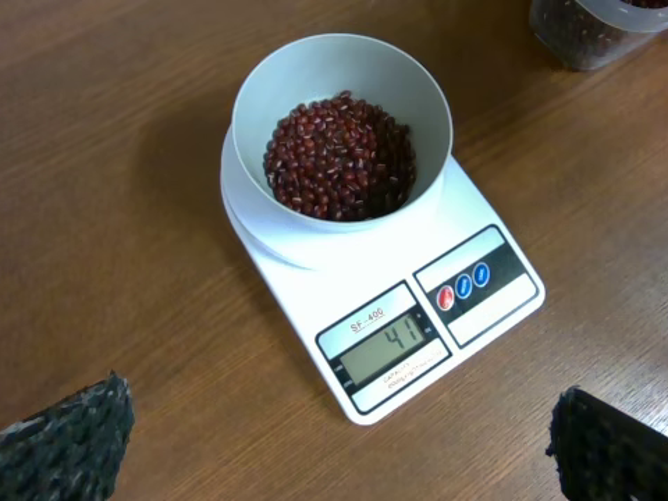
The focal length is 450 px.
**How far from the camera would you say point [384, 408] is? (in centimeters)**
26.7

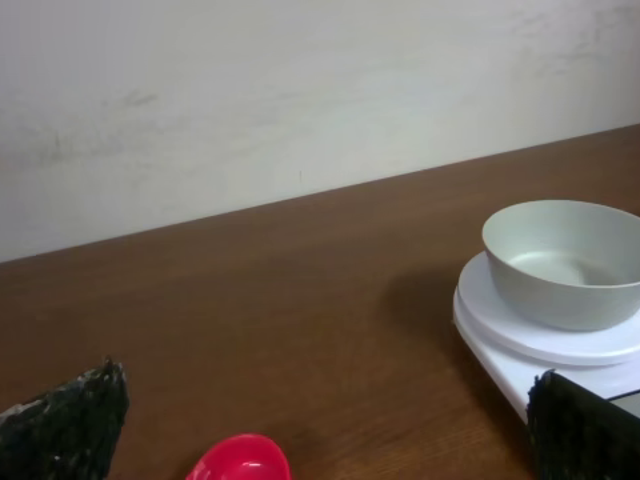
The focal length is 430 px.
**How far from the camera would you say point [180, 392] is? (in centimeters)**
33.3

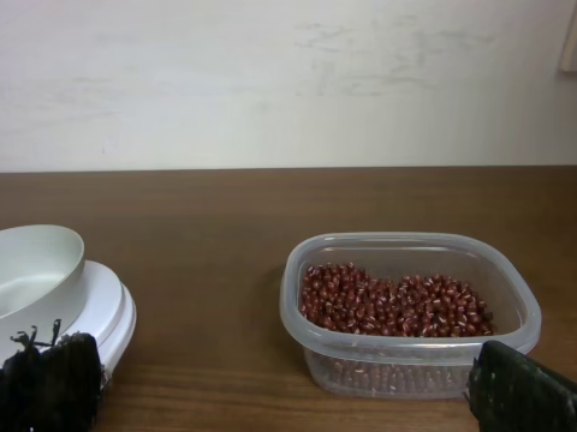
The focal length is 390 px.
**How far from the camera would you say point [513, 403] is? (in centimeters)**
7.9

